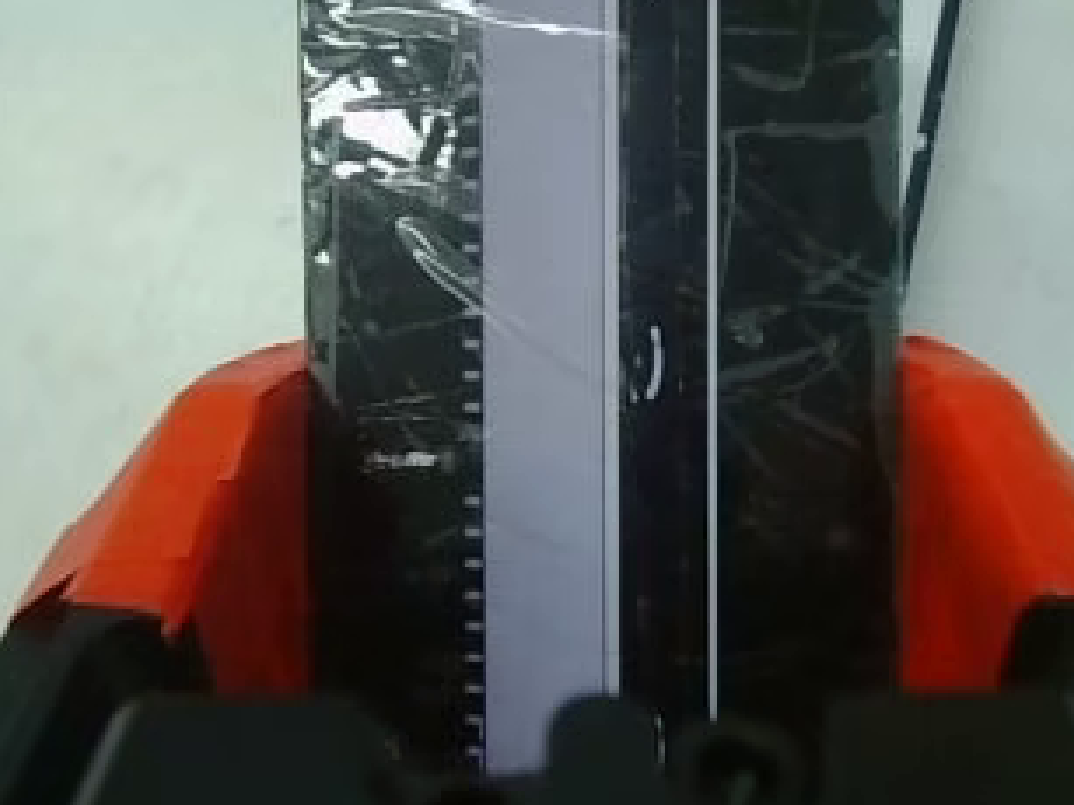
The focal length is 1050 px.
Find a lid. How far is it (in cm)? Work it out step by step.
Pixel: (606, 253)
Edges: (308, 251), (899, 242)
Size in the image = √((899 − 308)² + (251 − 242)²) = 591 px
Physical size ≈ 6.1 cm
Distance from the camera = focal length × physical size / size in the image = 1050 × 6.1 / 591 = 10.8 cm
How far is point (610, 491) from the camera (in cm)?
10.7
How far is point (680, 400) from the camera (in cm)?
10.7
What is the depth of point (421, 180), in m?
0.109
